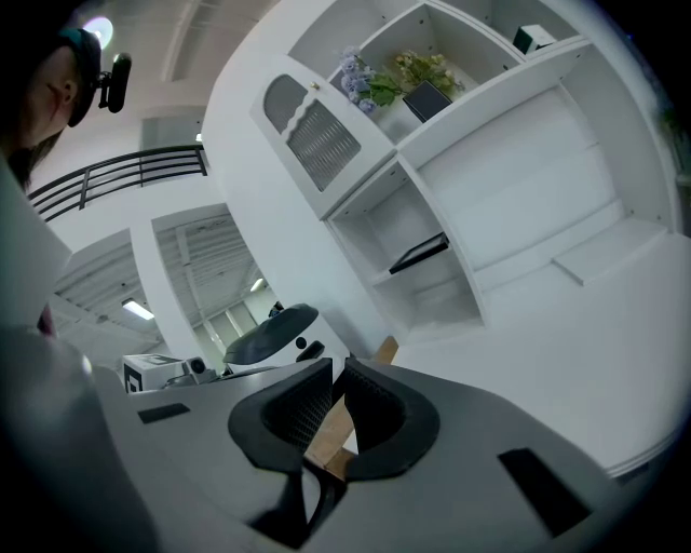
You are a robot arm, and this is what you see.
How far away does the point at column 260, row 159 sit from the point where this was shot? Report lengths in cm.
From where the picture was taken, the point at column 260, row 159 is about 97.1 centimeters away.
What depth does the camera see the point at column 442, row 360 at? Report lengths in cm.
From the viewpoint of this photo, the point at column 442, row 360 is 36.0 centimeters away.
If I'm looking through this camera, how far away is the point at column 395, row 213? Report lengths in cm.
From where the picture was taken, the point at column 395, row 213 is about 60.4 centimeters away.
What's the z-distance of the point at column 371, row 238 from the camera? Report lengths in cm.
The estimated depth of the point at column 371, row 238 from the camera is 63.0 centimeters.
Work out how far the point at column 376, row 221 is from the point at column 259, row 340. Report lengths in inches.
The 3D distance between the point at column 376, row 221 and the point at column 259, row 340 comes to 27.7 inches.
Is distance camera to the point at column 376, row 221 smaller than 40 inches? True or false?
true
